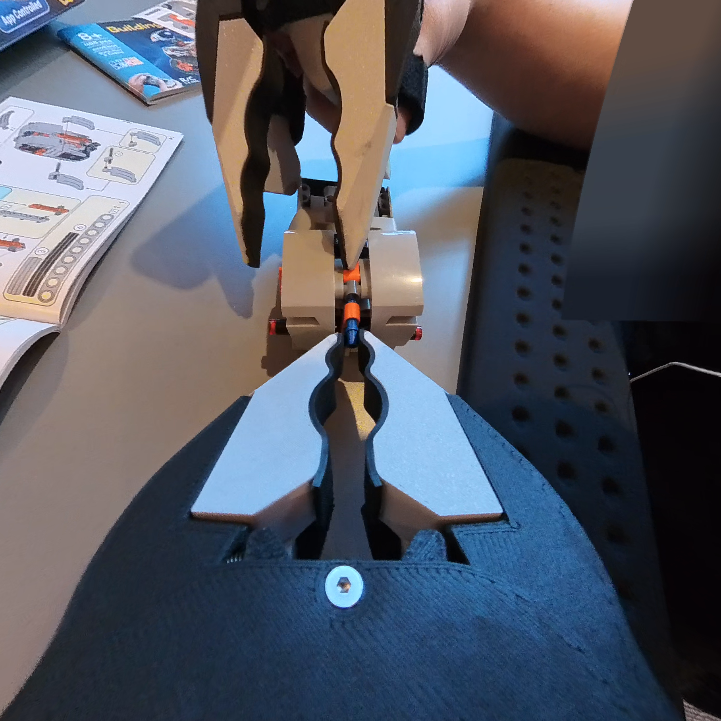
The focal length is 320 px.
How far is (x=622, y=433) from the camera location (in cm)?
17.3

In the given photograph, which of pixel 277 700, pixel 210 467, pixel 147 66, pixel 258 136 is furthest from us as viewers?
pixel 147 66

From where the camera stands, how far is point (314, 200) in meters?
0.185

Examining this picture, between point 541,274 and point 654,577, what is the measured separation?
0.172 metres

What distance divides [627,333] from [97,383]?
316 mm

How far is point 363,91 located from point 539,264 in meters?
0.160

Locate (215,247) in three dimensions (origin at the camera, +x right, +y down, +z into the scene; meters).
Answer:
(-0.096, -0.075, 0.208)

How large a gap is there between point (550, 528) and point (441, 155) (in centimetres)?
33.0

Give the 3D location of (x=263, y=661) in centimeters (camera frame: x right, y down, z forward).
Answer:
(-1.3, 4.0, 4.2)

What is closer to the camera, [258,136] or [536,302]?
[258,136]

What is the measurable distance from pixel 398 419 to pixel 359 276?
0.086 metres

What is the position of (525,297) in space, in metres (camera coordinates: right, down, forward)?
(0.105, -0.041, 0.207)

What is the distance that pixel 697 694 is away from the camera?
0.239 m

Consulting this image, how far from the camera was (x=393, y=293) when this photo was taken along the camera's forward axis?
0.480ft

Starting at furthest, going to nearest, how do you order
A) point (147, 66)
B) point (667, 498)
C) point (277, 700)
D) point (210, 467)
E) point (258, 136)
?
point (147, 66)
point (667, 498)
point (258, 136)
point (210, 467)
point (277, 700)

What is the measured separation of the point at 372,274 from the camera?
148mm

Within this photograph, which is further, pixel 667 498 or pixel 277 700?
pixel 667 498

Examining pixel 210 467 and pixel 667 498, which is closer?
pixel 210 467

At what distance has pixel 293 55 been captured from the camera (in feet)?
0.525

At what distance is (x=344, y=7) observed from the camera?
0.126 meters

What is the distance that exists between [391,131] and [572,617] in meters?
0.161

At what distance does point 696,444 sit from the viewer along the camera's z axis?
17.5 centimetres

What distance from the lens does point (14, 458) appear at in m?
0.136
